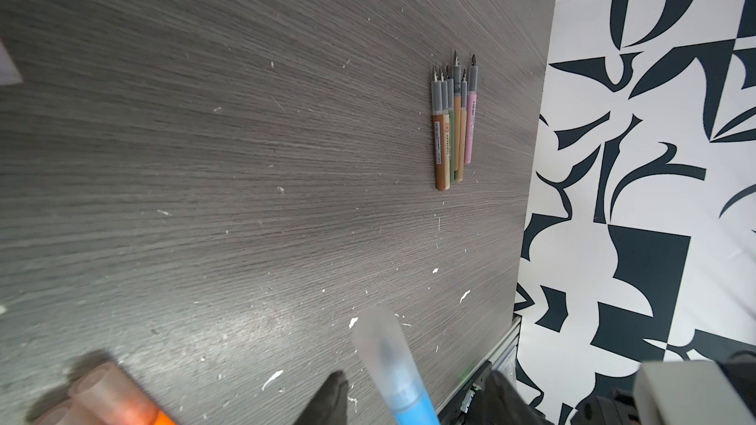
Operator: Identify whether the pale translucent pen cap @ [105, 389] is left or right of the gripper in the image. Answer in JSON.
Robot: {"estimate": "left"}
